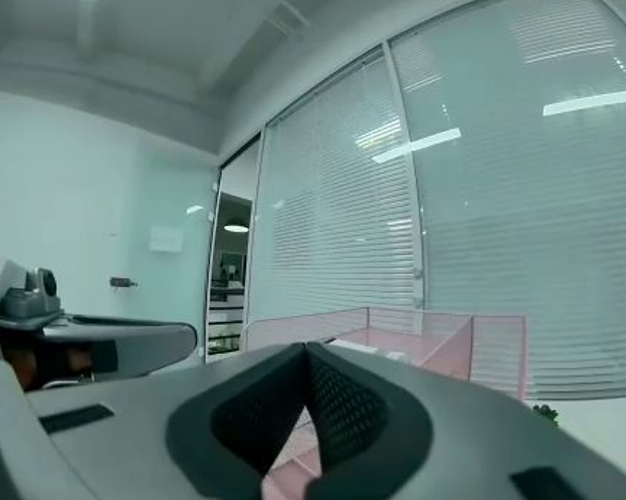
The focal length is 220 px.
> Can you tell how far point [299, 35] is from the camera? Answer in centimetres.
around 134.3 centimetres
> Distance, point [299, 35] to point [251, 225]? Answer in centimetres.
around 163.2 centimetres
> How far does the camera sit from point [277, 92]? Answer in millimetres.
around 1455 millimetres
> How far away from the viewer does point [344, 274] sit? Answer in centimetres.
around 90.7 centimetres
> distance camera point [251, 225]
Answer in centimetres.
around 146.3 centimetres
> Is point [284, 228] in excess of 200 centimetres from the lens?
nope
